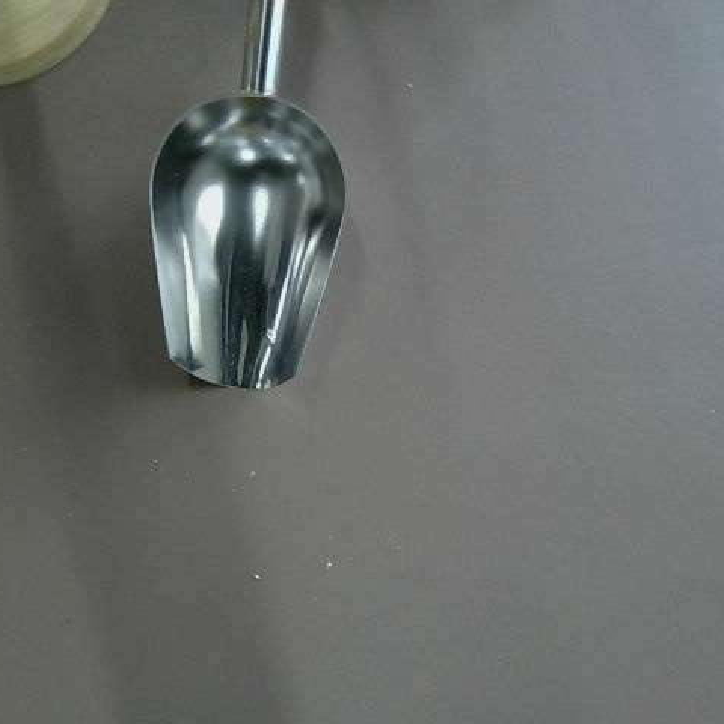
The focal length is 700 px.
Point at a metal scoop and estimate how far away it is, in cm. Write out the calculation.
Position in the image: (248, 258)
Opposite edges: (150, 194), (344, 194)
Apparent span = 344 - 150 = 194 px
True span ≈ 9.7 cm
Distance = focal length · true span / apparent span = 700 · 9.7 / 194 = 35.0 cm
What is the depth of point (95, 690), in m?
0.379
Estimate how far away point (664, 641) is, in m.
0.373
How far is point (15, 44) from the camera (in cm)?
37.8
